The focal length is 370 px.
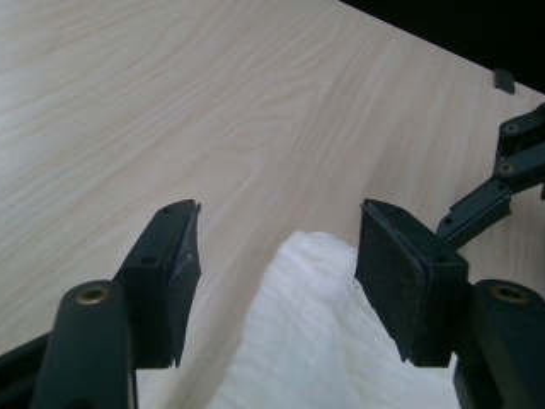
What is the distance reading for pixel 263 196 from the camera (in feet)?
0.717

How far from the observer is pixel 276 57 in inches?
12.81

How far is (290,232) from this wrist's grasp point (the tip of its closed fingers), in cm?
9.4

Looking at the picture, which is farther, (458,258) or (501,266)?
(501,266)

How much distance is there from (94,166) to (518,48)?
503mm

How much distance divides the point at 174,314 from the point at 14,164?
0.166 metres

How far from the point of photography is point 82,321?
0.059 m

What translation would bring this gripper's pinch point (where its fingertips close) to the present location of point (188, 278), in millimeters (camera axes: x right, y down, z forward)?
(-21, 11, -24)

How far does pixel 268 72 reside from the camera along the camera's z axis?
1.003ft

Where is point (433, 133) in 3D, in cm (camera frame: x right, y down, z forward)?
(13.0, -5.7, 31.1)

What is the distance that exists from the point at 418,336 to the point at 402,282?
0.011m

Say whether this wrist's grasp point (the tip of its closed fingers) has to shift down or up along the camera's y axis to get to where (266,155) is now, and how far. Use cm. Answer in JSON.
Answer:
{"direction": "up", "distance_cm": 3.9}

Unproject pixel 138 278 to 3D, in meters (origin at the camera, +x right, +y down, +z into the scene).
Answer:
(-0.026, 0.014, 0.070)

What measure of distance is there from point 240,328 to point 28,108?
0.183 meters

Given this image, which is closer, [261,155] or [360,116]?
[261,155]

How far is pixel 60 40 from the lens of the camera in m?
0.262

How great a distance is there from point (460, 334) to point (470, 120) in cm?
31.6

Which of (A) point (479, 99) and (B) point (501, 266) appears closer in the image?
(B) point (501, 266)

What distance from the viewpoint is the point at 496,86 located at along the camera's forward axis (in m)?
0.397

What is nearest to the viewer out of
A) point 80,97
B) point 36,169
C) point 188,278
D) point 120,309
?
point 120,309

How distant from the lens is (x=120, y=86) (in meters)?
0.247

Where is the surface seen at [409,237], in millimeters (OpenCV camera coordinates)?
(29, 7, 83)

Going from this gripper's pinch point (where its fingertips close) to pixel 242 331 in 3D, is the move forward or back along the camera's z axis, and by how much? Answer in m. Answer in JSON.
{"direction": "forward", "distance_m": 0.045}

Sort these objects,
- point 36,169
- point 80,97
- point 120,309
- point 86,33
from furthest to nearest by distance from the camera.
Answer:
point 86,33 → point 80,97 → point 36,169 → point 120,309

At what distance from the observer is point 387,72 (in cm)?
35.9

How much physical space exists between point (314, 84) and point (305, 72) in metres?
0.017

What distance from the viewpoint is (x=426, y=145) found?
0.296m
